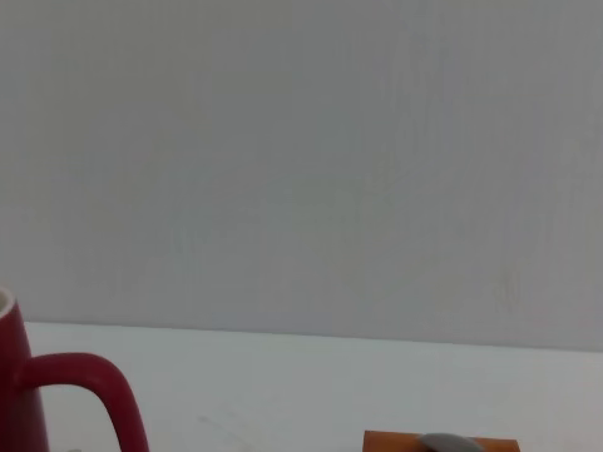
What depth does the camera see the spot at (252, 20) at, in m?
0.416 m

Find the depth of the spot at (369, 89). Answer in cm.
42.0 cm

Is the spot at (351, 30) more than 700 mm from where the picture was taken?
nope

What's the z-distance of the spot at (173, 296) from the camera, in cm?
47.2 cm

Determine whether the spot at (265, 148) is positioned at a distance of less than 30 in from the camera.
yep

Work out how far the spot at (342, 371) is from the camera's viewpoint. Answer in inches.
16.4 in

